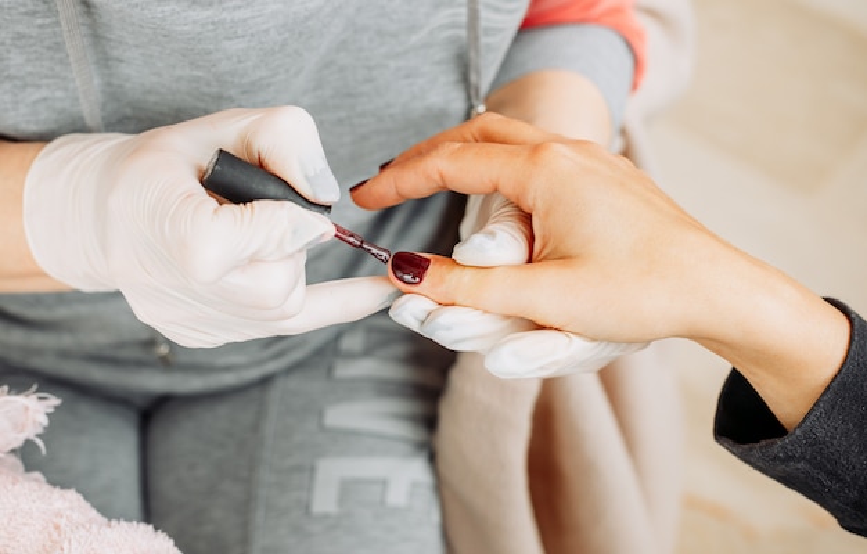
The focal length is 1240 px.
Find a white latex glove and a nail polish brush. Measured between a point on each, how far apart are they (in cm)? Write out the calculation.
White latex glove: at (190, 231), depth ≈ 49.2 cm
Nail polish brush: at (272, 187), depth ≈ 51.6 cm
Offset in the image plane ≈ 3.5 cm
Depth offset = 51.6 - 49.2 = 2.4 cm
Total distance = sqrt(offset in the image plane^2 + depth offset^2) = sqrt(3.5^2 + 2.4^2) = 4.2 cm
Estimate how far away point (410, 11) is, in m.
0.60
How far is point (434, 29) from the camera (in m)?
0.62
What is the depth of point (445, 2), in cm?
61.4
